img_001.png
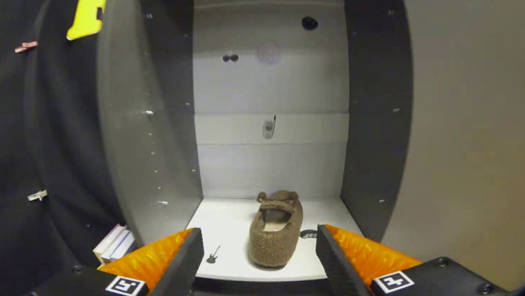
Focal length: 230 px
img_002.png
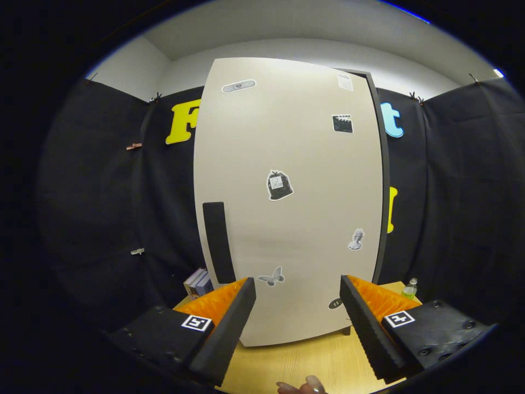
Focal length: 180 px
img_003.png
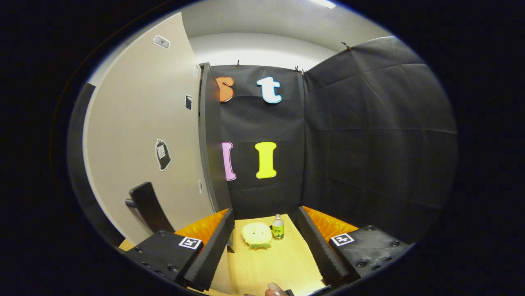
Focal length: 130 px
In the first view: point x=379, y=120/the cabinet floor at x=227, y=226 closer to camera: point x=379, y=120
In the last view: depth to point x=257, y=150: 97cm
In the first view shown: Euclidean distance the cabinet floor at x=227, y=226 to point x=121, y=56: 38cm
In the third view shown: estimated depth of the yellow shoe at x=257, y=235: 56cm
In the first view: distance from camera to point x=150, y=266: 9cm
